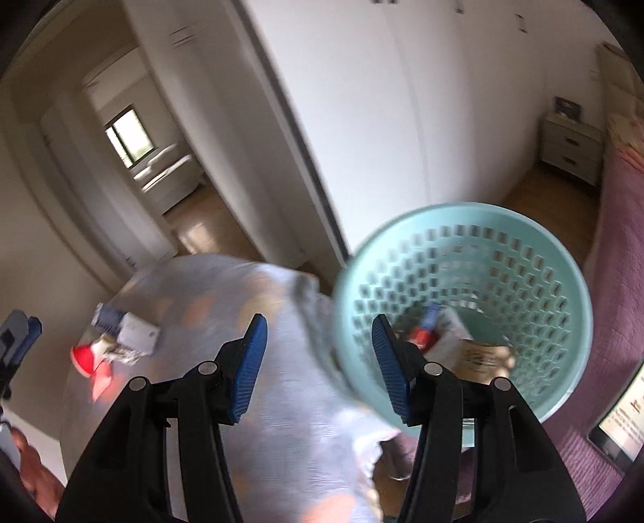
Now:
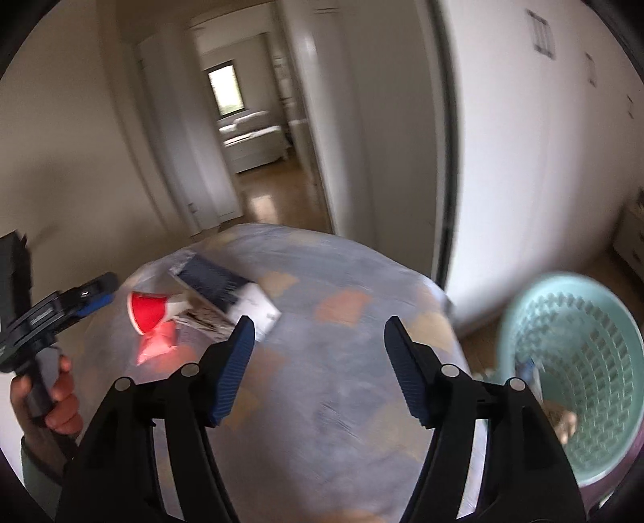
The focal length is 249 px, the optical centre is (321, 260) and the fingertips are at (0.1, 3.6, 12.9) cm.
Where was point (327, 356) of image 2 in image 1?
[189, 352]
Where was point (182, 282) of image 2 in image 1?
[100, 328]
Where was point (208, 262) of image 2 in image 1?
[111, 308]
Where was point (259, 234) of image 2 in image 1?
[150, 273]
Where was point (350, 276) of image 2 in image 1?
[203, 286]
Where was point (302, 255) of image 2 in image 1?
[175, 280]
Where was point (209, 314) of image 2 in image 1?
[119, 346]
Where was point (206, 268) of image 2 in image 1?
[110, 313]
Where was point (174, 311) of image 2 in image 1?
[99, 351]
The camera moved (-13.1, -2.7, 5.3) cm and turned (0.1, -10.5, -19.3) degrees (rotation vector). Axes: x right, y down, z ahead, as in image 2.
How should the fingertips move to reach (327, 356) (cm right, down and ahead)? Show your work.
Same point in image 1: (189, 352)
Lens distortion: too large to triangulate
Depth by eye: about 20.3 cm
Right of the camera: about 0.5 cm
Down from the camera: about 8.2 cm
Offset = (right, down, depth) - fingertips = (0.5, 8.2, 20.3) - (0.1, 3.6, 12.9) = (0.4, 4.6, 7.4) cm
Would the fingertips close on that exact spot? no
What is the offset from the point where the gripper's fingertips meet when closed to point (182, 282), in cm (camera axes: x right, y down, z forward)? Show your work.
Same point in image 1: (100, 328)
Lens distortion: too large to triangulate
Depth by eye: about 22.7 cm
Right of the camera: about -14.4 cm
Down from the camera: about 2.2 cm
Offset = (right, down, depth) - fingertips = (-14.4, 2.2, 22.7) - (0.1, 3.6, 12.9) = (-14.5, -1.4, 9.8) cm
Would the fingertips close on that exact spot? no
